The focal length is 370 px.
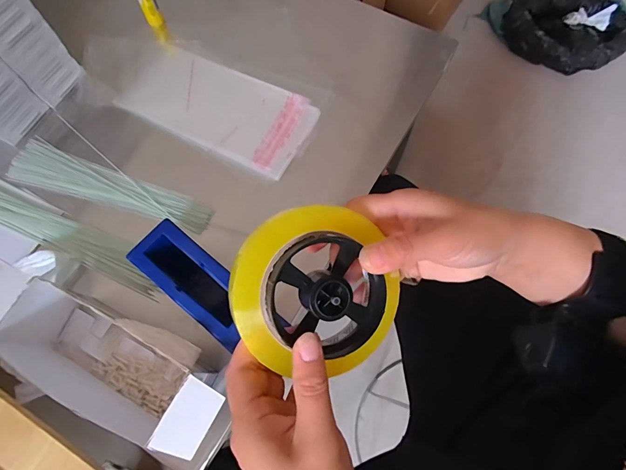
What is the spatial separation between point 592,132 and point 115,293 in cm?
150.6

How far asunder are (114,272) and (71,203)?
134 mm

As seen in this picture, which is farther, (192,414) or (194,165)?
(194,165)

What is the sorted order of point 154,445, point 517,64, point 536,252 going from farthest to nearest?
point 517,64 → point 154,445 → point 536,252

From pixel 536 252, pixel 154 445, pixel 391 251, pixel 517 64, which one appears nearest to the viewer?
pixel 391 251

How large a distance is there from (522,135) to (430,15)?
51.4 cm

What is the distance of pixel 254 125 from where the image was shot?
0.607 m

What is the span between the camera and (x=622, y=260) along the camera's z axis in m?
0.243

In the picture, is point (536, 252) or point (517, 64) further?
point (517, 64)

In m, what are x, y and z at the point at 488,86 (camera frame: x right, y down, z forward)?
(0.617, -0.522, 1.294)

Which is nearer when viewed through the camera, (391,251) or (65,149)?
(391,251)

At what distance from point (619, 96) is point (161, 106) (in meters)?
1.421

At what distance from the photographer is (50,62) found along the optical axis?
0.591 m

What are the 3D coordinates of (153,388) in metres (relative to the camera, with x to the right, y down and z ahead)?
(-0.194, 0.187, 0.449)

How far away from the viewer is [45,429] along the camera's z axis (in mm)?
403

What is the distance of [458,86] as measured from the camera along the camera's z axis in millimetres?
1287

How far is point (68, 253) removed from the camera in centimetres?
52.0

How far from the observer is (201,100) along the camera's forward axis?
62.7 centimetres

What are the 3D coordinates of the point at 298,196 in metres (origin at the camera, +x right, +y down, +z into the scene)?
(-0.023, -0.059, 0.570)

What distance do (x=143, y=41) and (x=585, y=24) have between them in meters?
1.467

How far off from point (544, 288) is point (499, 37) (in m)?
1.412

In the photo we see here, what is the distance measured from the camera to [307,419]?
0.197m

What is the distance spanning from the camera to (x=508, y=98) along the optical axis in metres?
1.285
